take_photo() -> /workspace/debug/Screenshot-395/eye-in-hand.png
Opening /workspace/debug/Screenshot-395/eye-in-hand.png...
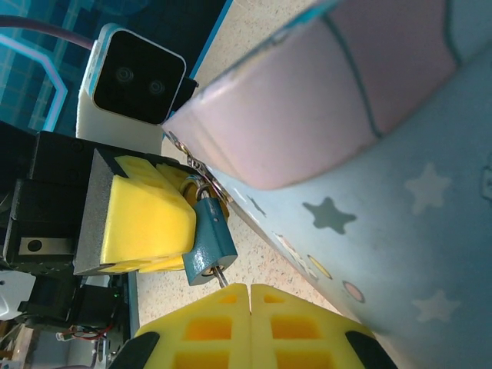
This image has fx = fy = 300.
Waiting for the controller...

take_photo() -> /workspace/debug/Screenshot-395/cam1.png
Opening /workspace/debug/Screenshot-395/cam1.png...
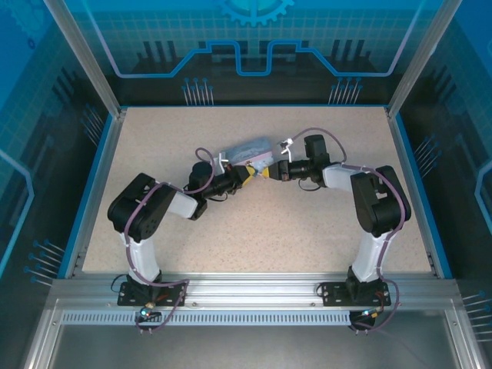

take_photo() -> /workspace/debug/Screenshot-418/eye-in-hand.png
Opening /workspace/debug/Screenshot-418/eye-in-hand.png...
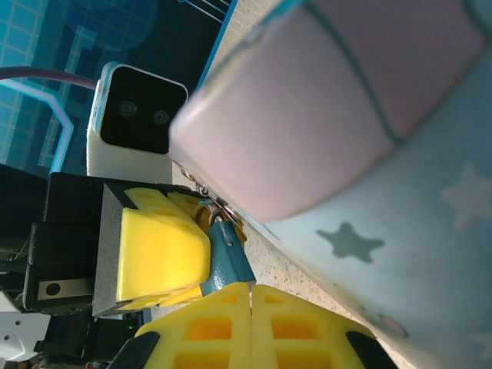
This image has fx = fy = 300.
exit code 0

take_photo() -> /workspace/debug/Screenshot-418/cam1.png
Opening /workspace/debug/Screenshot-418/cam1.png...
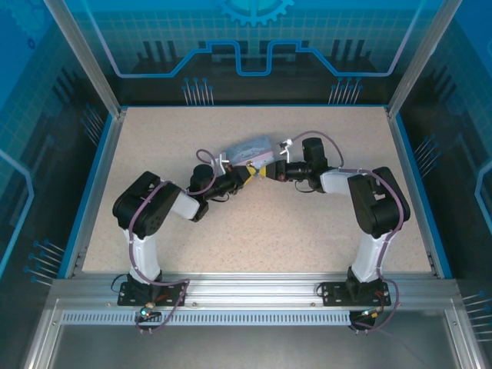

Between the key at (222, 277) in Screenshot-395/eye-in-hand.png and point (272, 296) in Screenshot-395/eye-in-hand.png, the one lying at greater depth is the key at (222, 277) in Screenshot-395/eye-in-hand.png.
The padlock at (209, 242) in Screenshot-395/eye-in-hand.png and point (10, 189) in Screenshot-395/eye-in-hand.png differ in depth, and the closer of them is the padlock at (209, 242) in Screenshot-395/eye-in-hand.png.
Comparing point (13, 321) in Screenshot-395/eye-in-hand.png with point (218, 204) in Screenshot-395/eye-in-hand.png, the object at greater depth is point (13, 321) in Screenshot-395/eye-in-hand.png.
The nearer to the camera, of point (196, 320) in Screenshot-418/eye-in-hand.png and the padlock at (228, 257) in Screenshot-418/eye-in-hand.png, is point (196, 320) in Screenshot-418/eye-in-hand.png.
